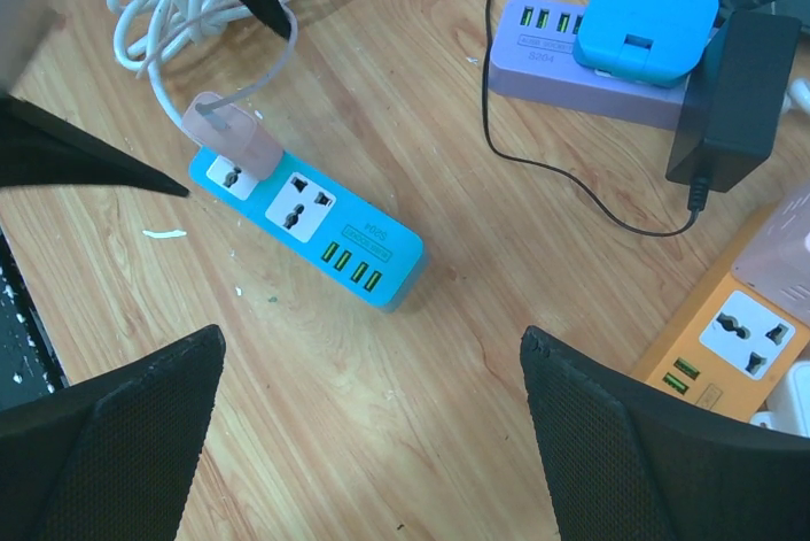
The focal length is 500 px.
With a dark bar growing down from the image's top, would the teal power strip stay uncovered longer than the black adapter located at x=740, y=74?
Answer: yes
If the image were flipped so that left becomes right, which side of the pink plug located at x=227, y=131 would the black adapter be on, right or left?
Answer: left
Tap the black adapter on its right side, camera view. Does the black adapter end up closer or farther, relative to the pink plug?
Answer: closer
